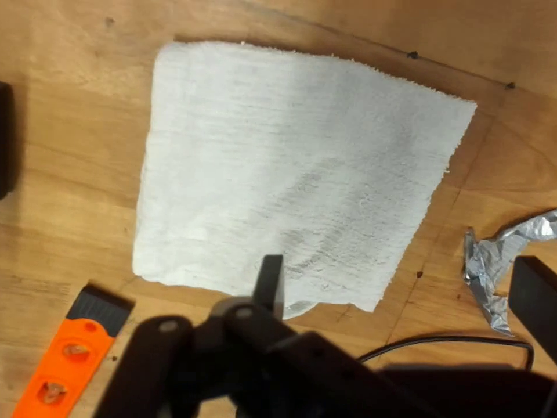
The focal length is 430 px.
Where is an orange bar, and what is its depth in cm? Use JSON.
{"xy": [67, 371], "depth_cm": 35.1}
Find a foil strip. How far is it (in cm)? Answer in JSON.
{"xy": [483, 276], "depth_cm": 34.2}
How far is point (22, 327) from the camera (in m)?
0.349
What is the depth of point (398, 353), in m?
0.382
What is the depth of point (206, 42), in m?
0.255
